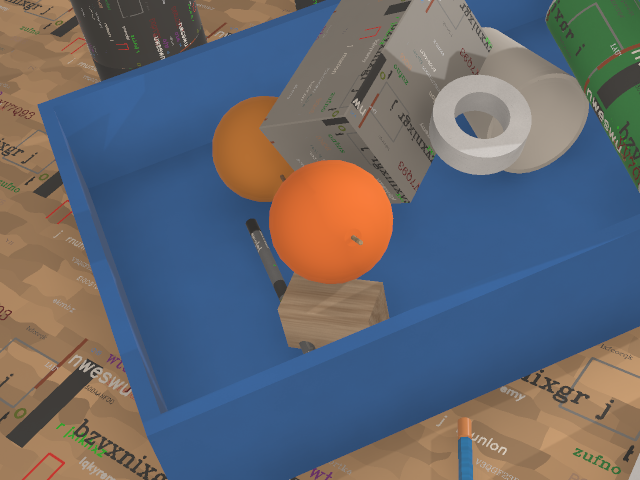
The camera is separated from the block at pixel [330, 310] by 0.566 m.
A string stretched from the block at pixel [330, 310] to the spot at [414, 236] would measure 0.101 m.
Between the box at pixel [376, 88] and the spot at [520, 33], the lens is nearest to the box at pixel [376, 88].
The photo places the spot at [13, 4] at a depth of 0.956 m.
